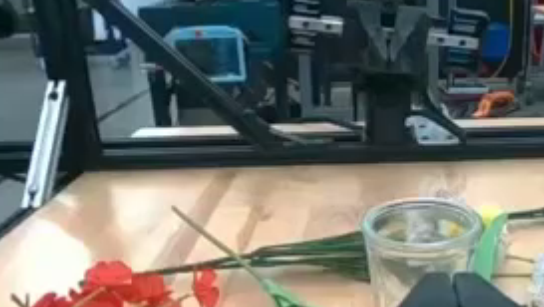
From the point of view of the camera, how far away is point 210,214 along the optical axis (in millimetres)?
637

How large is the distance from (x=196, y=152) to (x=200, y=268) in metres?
0.270

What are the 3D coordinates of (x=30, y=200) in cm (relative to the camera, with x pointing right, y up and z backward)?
(-23.7, -4.9, -70.2)

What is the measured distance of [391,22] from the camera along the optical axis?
55.0 centimetres

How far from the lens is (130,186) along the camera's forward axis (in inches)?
28.75

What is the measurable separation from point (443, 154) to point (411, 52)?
202mm

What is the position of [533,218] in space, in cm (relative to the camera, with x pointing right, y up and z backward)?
(23.8, -5.9, -55.7)

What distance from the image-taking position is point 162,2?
2.960 metres

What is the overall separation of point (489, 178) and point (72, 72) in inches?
18.59

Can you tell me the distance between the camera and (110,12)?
744 mm

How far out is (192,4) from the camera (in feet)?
9.332

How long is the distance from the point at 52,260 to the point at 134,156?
236 millimetres

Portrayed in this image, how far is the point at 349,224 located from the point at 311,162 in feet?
0.588

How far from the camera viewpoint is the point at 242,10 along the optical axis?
275.9 centimetres

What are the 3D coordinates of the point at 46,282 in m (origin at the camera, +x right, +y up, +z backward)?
(-0.172, -0.101, -0.537)

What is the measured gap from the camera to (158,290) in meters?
0.452

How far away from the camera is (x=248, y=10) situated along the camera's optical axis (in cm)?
275.6
